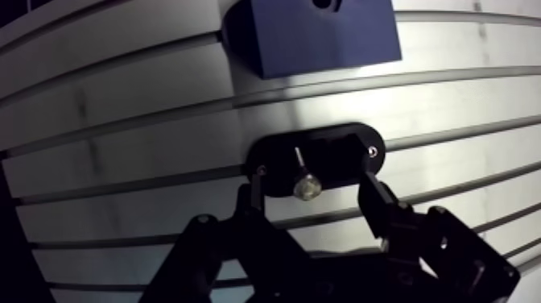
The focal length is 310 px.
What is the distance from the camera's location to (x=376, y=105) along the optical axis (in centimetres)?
21.9

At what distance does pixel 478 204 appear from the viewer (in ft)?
0.773

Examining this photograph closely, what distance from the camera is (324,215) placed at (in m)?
0.243

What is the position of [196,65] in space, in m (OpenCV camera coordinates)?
(-0.046, -0.064, 0.215)

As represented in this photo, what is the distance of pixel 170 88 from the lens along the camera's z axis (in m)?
0.218

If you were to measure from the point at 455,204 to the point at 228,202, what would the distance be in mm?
201

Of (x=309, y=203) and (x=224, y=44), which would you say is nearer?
(x=224, y=44)

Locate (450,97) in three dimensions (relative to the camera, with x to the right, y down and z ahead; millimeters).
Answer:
(157, -47, 216)

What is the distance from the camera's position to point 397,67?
0.211 m

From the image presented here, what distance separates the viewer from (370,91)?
21.7 cm

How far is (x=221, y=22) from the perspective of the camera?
0.206 m

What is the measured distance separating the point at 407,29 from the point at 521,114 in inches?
5.87

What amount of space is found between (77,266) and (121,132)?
0.494 ft

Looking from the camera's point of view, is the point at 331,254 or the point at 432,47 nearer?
the point at 432,47

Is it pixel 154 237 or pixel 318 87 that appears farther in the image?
pixel 154 237

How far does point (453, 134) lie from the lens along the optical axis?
0.227 metres

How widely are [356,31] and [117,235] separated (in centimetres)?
24.2
